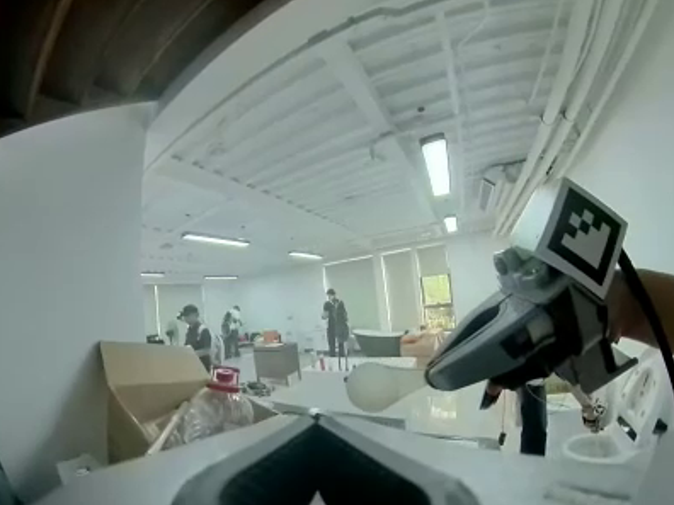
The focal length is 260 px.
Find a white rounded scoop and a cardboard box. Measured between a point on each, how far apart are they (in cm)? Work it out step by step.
White rounded scoop: pixel (373, 388), depth ≈ 21.0 cm
Cardboard box: pixel (150, 380), depth ≈ 106.1 cm
Gap across the image ≈ 86.8 cm
Depth gap = 106.1 − 21.0 = 85.1 cm
Distance = √(gap across the image² + depth gap²) = √(86.8² + 85.1²) = 121.6 cm
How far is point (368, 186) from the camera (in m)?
2.96
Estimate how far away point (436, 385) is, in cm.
19.1
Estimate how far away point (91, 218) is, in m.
0.98
